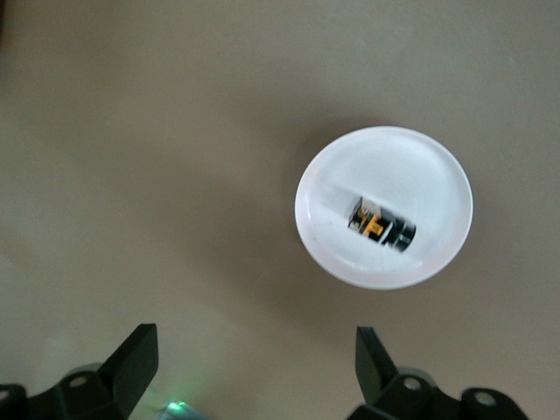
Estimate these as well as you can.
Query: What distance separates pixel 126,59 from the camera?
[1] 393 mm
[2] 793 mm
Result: 1
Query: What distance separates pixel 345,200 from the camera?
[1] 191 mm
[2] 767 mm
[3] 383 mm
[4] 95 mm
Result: 3
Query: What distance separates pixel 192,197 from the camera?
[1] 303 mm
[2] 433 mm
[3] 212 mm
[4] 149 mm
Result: 2
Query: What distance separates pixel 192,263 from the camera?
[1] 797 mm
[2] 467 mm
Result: 2
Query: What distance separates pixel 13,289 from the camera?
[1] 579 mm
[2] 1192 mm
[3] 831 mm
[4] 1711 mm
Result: 1
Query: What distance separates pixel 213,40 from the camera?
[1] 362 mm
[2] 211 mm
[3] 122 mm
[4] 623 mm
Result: 1
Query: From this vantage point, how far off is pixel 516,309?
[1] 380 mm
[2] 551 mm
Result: 1
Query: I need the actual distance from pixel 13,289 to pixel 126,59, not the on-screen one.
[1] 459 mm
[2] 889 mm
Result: 1
